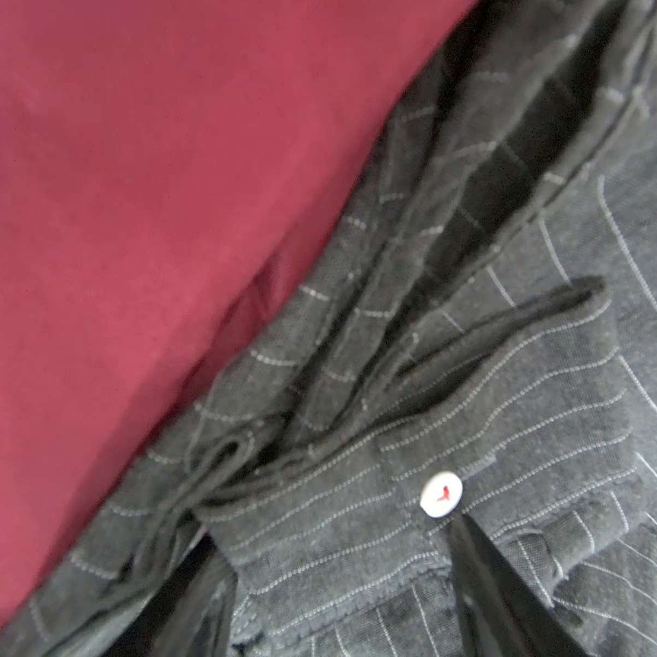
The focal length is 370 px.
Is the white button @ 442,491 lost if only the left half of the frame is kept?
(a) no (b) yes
(b) yes
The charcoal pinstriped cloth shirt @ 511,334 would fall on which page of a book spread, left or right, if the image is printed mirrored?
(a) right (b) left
(b) left
